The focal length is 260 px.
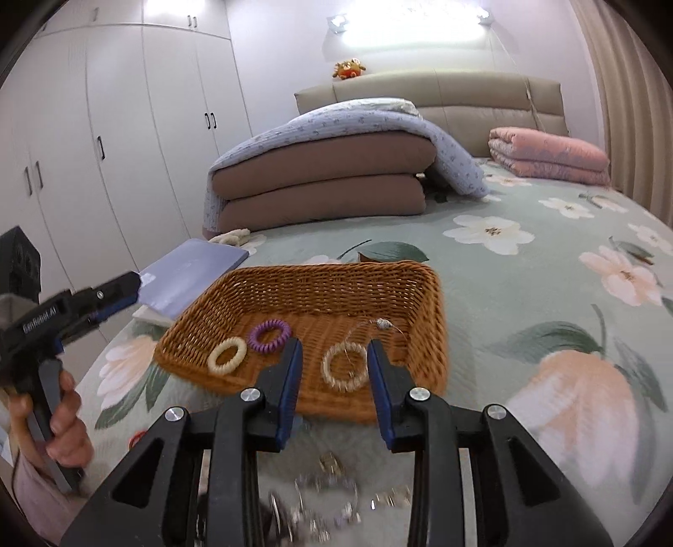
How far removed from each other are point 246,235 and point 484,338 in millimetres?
605

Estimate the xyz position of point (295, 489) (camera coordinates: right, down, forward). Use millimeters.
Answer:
(-32, 166, 154)

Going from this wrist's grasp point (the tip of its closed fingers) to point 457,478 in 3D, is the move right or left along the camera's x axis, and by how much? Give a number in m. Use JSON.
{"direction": "right", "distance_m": 0.028}

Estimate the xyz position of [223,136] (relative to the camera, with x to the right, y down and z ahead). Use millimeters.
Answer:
(-807, -1037, 1533)

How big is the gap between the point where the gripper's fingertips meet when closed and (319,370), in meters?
0.125

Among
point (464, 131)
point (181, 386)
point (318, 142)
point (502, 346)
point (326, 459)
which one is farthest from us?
point (464, 131)

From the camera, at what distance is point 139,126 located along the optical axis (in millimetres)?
880

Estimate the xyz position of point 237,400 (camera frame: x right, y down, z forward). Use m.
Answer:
(-0.032, 0.039, 0.073)

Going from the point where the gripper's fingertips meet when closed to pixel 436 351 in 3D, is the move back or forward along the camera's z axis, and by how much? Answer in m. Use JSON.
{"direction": "forward", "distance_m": 0.045}

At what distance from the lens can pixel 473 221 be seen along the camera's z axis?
0.515 metres

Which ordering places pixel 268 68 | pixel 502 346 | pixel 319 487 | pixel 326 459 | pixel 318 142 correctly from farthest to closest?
pixel 268 68, pixel 318 142, pixel 502 346, pixel 326 459, pixel 319 487

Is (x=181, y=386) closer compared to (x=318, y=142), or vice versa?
(x=181, y=386)

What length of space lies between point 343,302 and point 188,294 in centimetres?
30.1

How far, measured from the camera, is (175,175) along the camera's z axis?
118.5cm

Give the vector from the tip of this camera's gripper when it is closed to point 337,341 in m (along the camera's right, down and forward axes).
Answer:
(0.000, 0.030, 0.148)

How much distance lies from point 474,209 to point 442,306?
19.39 inches

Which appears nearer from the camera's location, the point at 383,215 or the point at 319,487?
the point at 319,487

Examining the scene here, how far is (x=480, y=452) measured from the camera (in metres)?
0.056

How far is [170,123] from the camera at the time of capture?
3.520 ft

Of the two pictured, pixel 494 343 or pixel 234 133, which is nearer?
pixel 494 343

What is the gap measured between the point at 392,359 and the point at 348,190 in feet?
1.590

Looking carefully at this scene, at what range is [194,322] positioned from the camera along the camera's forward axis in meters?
0.285

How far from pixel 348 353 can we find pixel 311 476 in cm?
12.6

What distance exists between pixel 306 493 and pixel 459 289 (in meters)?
0.304

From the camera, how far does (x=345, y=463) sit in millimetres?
169

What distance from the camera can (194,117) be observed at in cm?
124.8

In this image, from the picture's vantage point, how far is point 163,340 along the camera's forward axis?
9.49 inches
